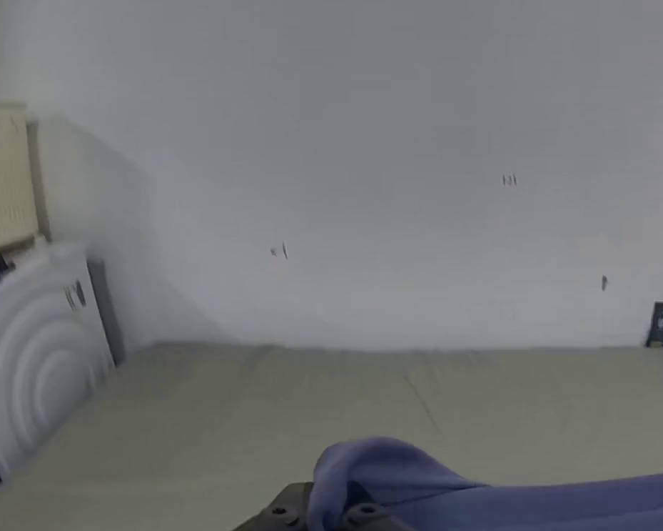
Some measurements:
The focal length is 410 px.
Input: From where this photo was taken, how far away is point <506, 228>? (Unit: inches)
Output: 42.2in
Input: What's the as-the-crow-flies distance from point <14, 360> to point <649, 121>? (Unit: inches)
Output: 72.5in
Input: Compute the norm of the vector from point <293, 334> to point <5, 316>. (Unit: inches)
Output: 32.8in
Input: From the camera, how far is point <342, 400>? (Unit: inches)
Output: 35.2in
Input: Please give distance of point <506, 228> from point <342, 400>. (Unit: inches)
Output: 25.6in
